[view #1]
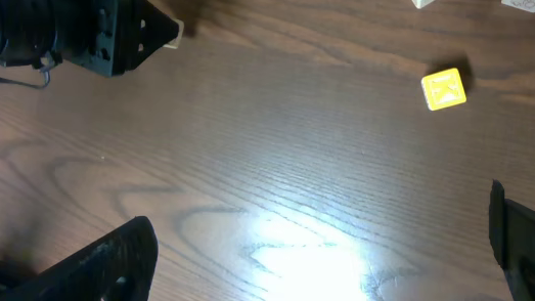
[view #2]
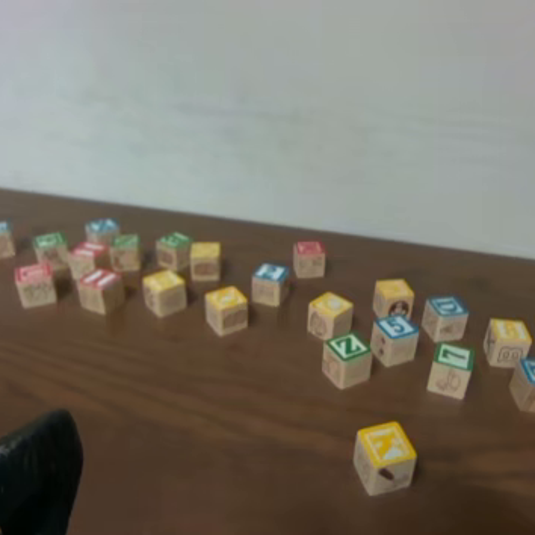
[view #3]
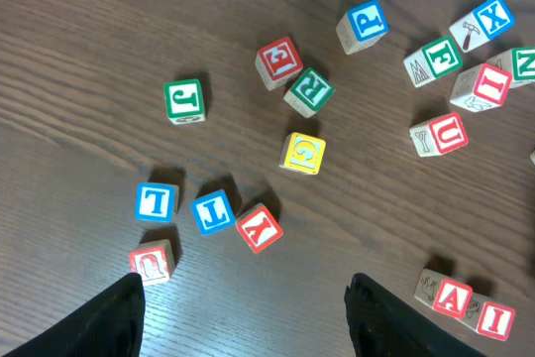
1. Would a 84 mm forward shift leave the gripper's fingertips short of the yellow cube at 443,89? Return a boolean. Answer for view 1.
True
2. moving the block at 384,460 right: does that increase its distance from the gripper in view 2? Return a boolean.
True
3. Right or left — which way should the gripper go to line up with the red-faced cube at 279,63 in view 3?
Right
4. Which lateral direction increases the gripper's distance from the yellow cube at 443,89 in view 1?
Left
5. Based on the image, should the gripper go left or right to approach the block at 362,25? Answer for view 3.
Right
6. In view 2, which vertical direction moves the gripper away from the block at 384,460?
Up
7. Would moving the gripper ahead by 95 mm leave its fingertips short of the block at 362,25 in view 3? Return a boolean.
True
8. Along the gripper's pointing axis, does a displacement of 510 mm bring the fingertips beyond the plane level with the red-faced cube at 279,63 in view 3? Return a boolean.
True
